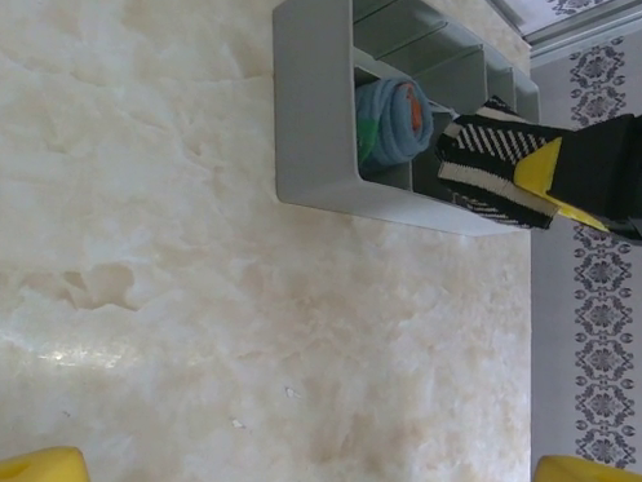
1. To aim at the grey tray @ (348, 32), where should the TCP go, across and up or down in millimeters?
23 millimeters to the right, 79 millimeters up
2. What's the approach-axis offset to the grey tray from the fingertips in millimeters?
292 millimeters
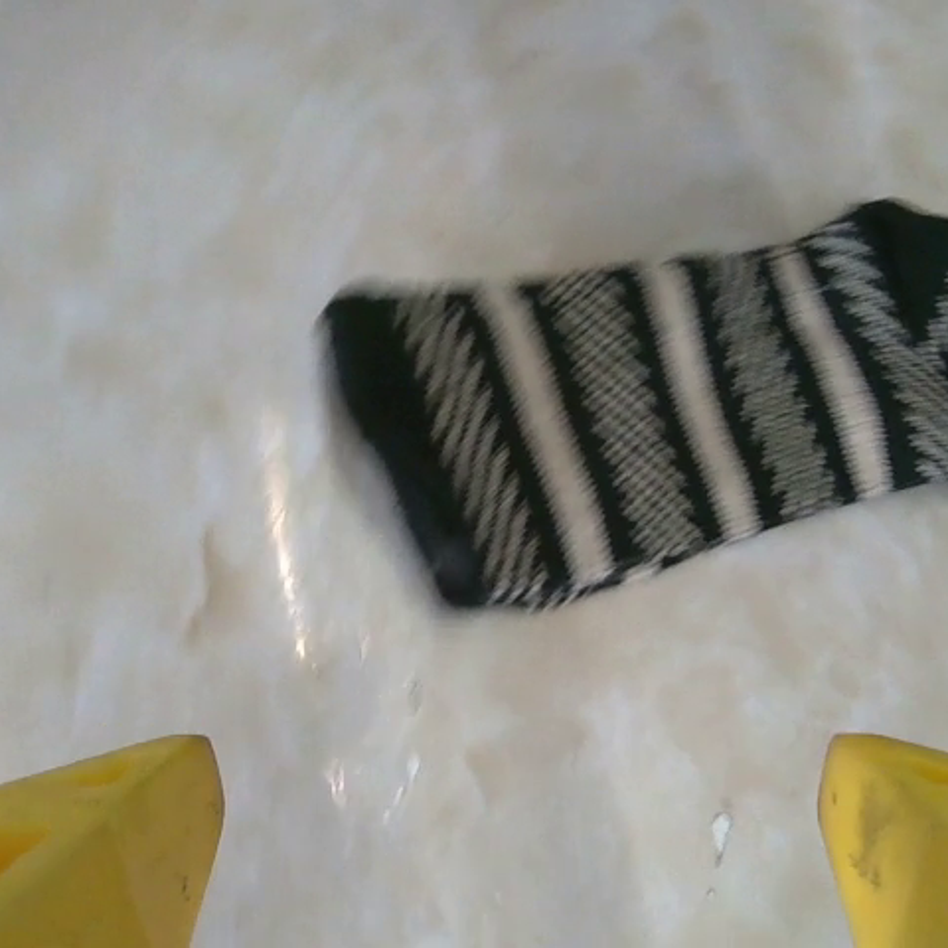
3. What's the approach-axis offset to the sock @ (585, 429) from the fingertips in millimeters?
120 millimeters
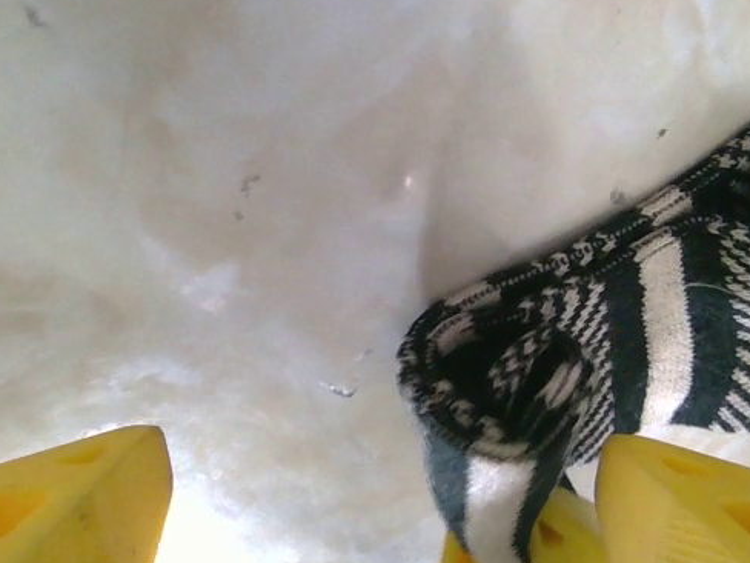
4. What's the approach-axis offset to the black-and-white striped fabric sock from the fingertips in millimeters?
48 millimeters
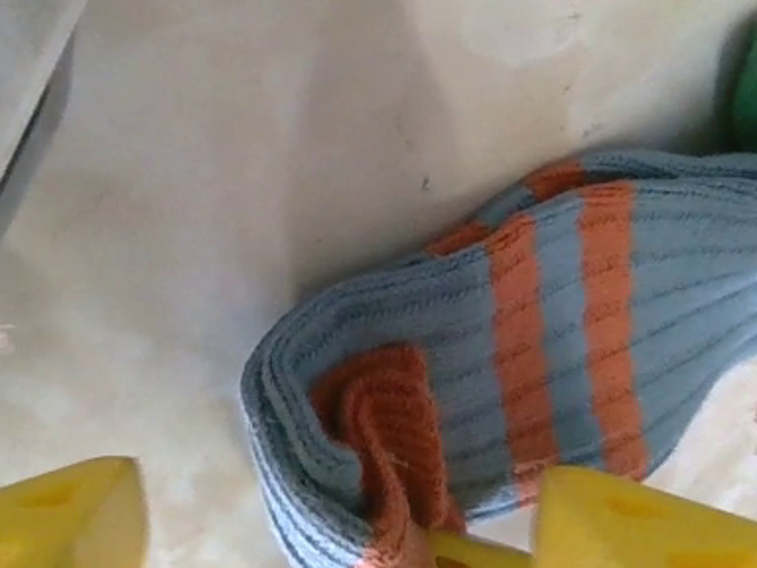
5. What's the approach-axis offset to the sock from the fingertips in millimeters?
46 millimeters
